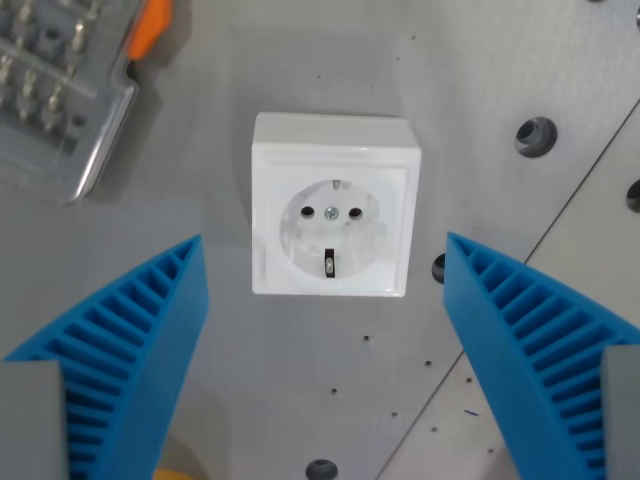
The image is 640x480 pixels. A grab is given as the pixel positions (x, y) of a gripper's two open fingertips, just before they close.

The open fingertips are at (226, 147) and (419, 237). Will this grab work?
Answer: Yes

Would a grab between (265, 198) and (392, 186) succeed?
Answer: No

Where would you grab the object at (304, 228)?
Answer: [[228, 195], [428, 203]]

